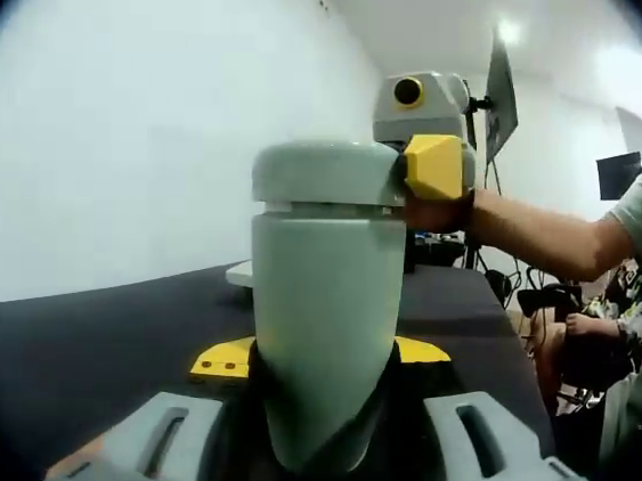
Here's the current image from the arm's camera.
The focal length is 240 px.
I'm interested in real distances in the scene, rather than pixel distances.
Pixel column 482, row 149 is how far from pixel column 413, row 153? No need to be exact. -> 2540 millimetres
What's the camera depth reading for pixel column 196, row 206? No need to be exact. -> 574 millimetres
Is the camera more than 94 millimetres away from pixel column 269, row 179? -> No
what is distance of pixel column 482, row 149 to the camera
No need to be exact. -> 1860 millimetres
